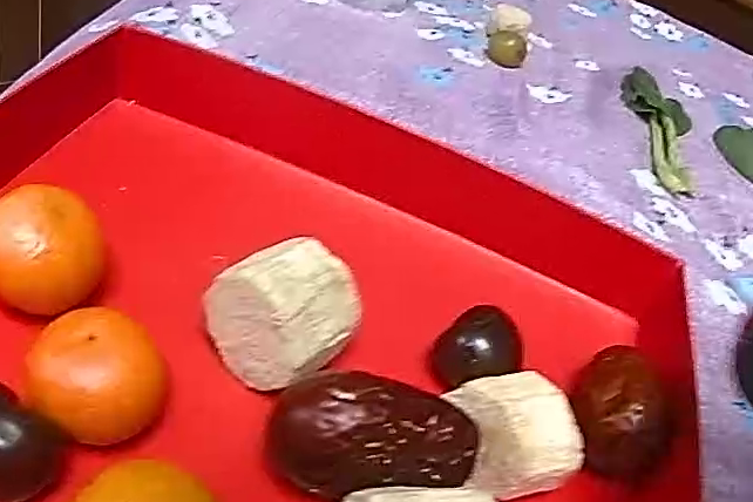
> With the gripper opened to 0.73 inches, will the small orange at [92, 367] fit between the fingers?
No.
